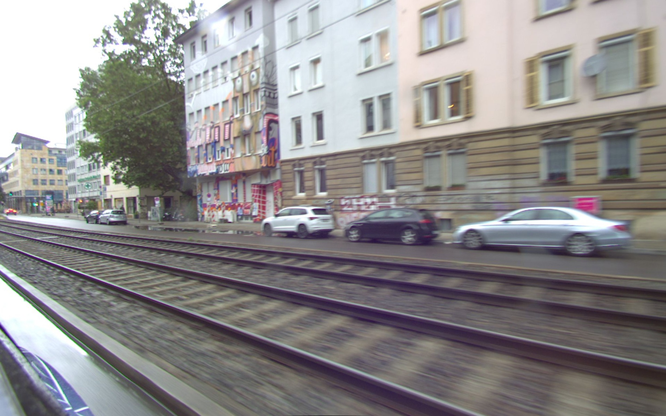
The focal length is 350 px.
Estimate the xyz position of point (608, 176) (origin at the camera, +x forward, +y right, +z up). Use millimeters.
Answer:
(12444, 10104, 1045)

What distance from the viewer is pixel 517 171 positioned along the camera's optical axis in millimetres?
14314

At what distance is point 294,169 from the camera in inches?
906

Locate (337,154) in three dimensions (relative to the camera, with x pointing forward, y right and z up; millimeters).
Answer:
(20124, 578, 2989)

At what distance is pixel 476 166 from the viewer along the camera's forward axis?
49.9 ft

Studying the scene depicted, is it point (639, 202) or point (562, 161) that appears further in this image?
point (562, 161)

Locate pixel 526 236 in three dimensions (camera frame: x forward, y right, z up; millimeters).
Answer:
(10579, 6069, -897)

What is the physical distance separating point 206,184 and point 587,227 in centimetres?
3115

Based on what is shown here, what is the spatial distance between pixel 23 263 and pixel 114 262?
2.72m

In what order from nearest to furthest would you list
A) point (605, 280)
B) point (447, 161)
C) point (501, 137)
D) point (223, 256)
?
point (605, 280) < point (223, 256) < point (501, 137) < point (447, 161)

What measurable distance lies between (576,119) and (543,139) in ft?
4.10

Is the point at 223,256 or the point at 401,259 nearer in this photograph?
the point at 401,259

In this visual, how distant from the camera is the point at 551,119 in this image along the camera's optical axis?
13396 mm

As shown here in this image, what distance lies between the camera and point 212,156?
3120cm

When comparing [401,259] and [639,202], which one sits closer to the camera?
[401,259]

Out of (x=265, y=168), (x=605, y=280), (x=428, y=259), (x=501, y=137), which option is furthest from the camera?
(x=265, y=168)

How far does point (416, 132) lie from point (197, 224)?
23.8 metres

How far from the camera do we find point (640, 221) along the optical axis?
1192cm

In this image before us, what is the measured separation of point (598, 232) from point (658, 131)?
5.18 meters

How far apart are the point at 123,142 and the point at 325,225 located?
2506 cm

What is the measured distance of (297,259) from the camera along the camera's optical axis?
9580 mm

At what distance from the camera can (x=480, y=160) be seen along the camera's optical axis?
49.5 ft

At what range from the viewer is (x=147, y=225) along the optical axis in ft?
120
